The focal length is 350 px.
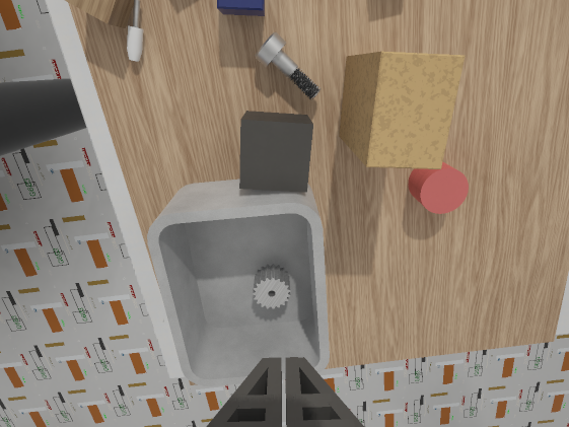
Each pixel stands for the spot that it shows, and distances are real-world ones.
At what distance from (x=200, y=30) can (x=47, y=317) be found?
1.30 meters

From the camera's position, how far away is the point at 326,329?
0.28 m

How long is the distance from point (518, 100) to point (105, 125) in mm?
334

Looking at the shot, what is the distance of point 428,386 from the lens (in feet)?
4.51

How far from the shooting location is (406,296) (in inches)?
13.82

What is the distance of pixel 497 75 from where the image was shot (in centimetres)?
26.9

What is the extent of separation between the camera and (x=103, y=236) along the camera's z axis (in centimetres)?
108.7

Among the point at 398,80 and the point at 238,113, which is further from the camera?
the point at 238,113

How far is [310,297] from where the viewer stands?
0.34 m

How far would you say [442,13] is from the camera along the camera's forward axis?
0.25 meters

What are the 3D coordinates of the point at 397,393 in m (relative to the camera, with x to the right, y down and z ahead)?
(0.446, 0.709, 1.384)

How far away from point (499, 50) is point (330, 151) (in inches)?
5.87

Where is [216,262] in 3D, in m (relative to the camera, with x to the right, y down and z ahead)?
(-0.063, 0.045, 0.327)

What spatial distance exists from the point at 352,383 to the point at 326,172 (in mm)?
1289

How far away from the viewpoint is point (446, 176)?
0.27 m

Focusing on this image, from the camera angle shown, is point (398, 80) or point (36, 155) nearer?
point (398, 80)
